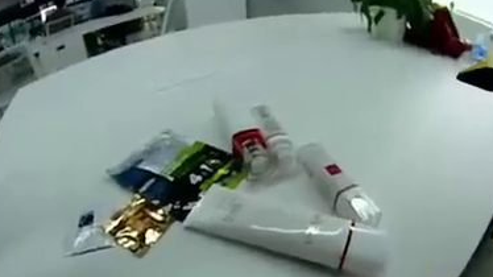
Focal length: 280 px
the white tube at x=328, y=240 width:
41 mm.
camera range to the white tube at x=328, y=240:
217 mm.
